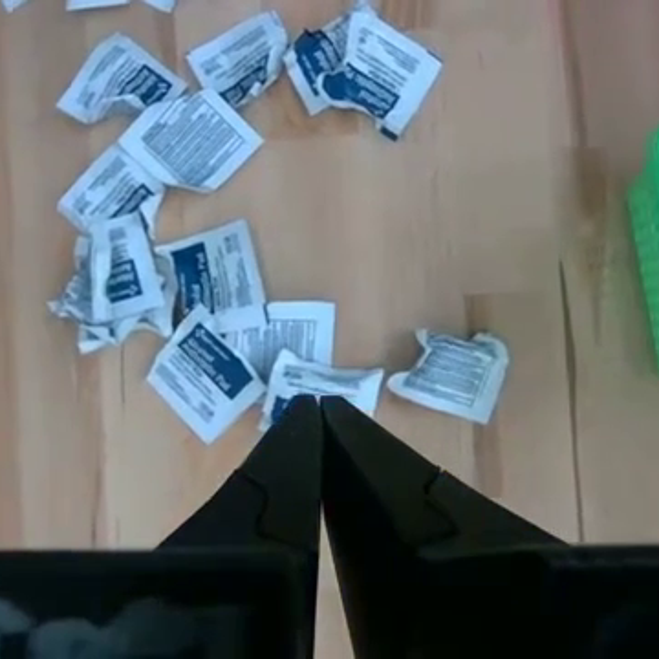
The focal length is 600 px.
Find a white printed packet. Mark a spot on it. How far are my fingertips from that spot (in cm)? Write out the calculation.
Where the fingertips would meet: at (329, 432), depth ≈ 10.9 cm
White printed packet: at (237, 63), depth ≈ 29.1 cm
Forward = object depth − fingertip depth = 29.1 − 10.9 = 18.2 cm
Right of the fingertips ≈ -2.7 cm
Down from the fingertips ≈ -14.9 cm
Total distance = √(forward² + right² + down²) = √(18.2² + (-2.7)² + (-14.9)²) = 23.7 cm
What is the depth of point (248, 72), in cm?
28.9
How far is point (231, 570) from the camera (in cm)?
3.5
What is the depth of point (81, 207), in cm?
30.0
